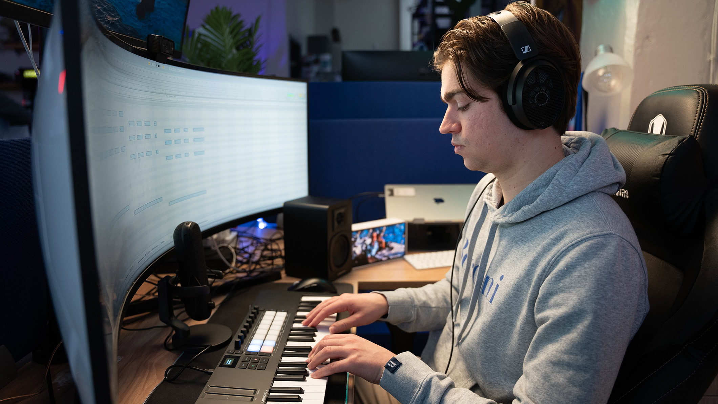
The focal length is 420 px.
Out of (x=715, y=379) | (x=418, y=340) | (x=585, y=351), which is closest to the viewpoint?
(x=585, y=351)

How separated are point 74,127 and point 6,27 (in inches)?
98.8

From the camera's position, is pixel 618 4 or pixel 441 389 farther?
pixel 618 4

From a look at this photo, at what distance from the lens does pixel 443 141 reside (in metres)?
1.59

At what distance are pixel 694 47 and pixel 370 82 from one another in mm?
1081

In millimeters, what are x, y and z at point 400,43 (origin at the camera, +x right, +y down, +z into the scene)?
(642, -2471, 6535)

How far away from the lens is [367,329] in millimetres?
1634

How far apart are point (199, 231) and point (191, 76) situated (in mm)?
342

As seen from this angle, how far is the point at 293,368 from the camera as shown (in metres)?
0.68

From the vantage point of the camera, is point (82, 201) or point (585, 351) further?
point (585, 351)

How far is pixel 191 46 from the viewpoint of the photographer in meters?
2.35

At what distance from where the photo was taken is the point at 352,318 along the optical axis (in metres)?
0.88

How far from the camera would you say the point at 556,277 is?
0.59 meters

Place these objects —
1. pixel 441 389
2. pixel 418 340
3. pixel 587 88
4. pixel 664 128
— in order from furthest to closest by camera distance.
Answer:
pixel 418 340 → pixel 587 88 → pixel 664 128 → pixel 441 389

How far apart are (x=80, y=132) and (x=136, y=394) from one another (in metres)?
0.53

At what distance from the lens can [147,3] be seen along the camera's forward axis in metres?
0.91

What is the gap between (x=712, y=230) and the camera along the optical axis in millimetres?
639

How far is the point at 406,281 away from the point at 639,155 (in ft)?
2.08

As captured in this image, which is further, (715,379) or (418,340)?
(418,340)

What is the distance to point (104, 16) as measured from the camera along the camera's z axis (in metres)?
0.75

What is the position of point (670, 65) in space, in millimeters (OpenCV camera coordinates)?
(1027, -448, 1381)

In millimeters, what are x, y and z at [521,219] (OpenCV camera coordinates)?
(275, 29, 712)

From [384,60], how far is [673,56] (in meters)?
1.01
